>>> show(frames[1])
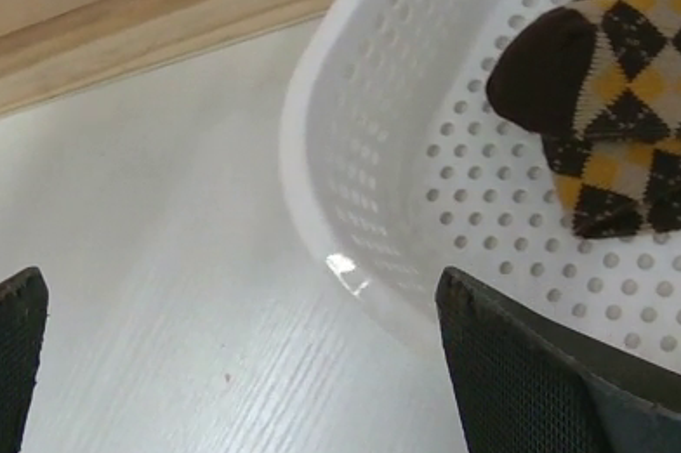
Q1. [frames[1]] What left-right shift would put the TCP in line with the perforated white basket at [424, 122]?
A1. right by 8 centimetres

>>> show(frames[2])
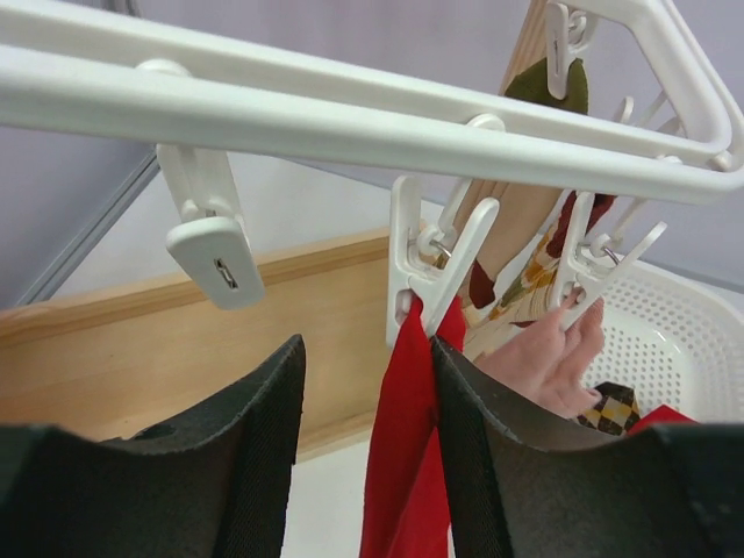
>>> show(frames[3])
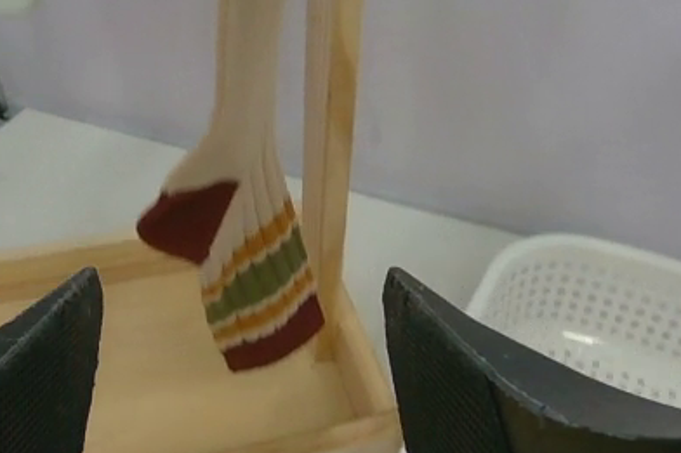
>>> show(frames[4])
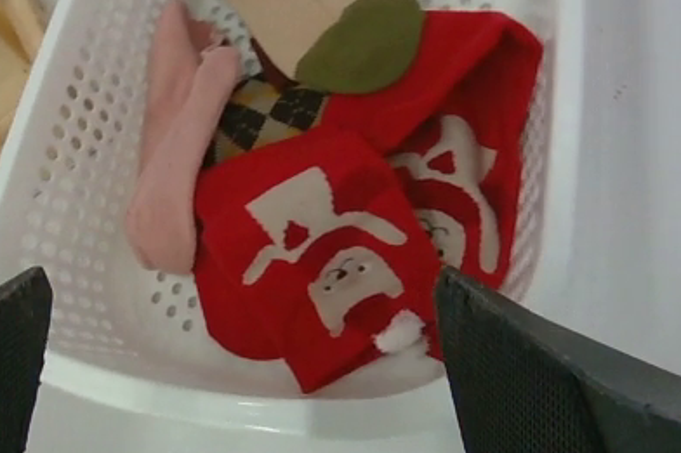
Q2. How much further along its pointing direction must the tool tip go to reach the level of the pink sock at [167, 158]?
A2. 14 centimetres

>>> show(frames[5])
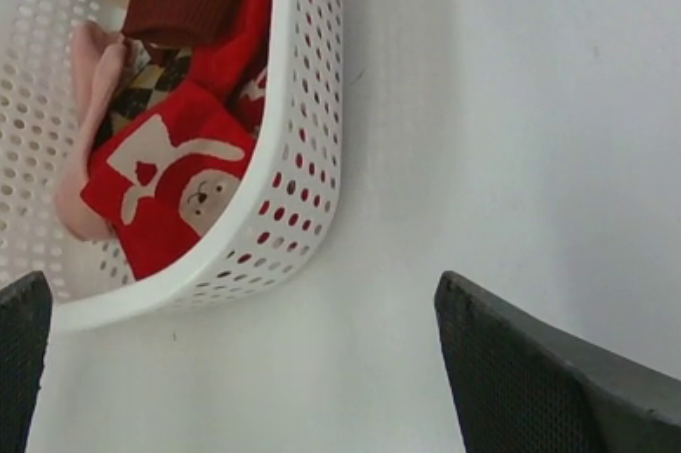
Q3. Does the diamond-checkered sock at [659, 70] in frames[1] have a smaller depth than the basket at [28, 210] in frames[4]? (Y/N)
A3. Y

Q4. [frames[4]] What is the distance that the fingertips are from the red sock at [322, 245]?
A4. 13 centimetres

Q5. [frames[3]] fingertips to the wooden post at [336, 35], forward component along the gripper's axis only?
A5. 21 centimetres

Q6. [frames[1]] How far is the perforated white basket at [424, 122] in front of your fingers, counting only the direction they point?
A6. 14 centimetres

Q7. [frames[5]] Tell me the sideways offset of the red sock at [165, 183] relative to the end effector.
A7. left by 4 centimetres

